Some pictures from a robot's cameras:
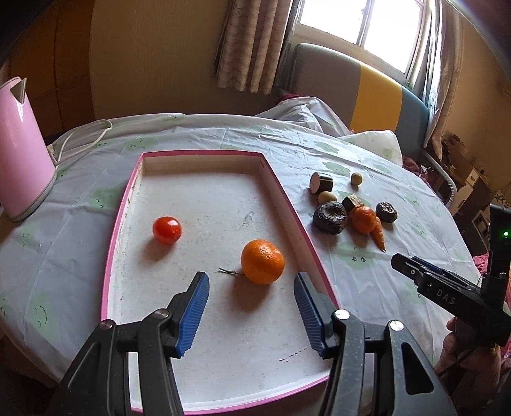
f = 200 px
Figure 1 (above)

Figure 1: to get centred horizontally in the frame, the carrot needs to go left.
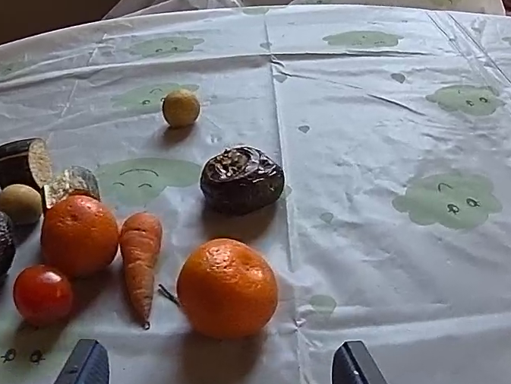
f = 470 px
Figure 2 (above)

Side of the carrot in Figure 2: left.
